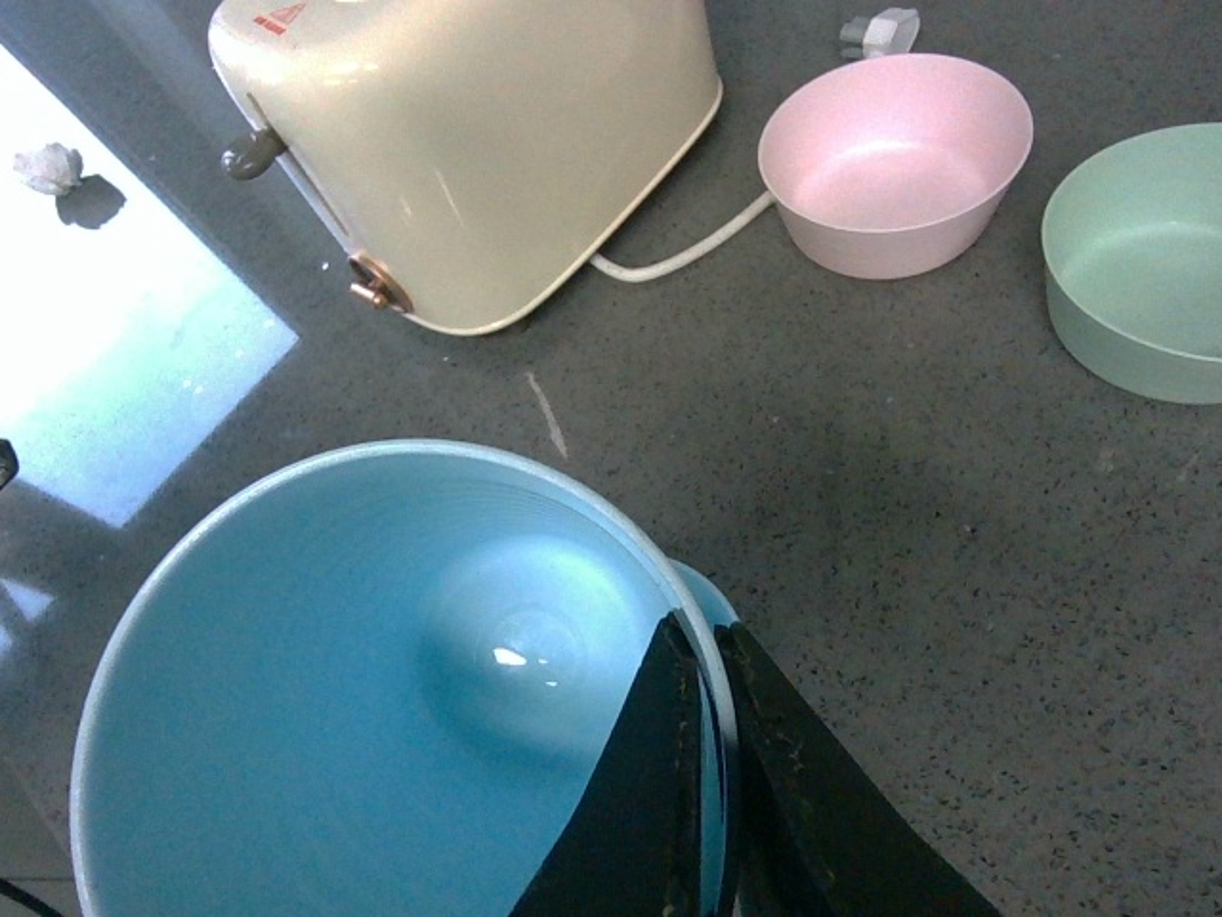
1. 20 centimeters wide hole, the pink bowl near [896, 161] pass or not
Yes
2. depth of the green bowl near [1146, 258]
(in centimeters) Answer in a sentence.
The distance from the camera to the green bowl near [1146, 258] is 32.0 centimeters.
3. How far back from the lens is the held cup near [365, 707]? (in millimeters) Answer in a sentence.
The camera sees the held cup near [365, 707] at a depth of 143 millimeters.
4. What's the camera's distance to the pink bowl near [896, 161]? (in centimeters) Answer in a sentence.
From the lens, the pink bowl near [896, 161] is about 38.0 centimeters away.
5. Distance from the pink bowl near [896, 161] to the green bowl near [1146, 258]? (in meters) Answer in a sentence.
A string stretched from the green bowl near [1146, 258] to the pink bowl near [896, 161] would measure 0.122 meters.
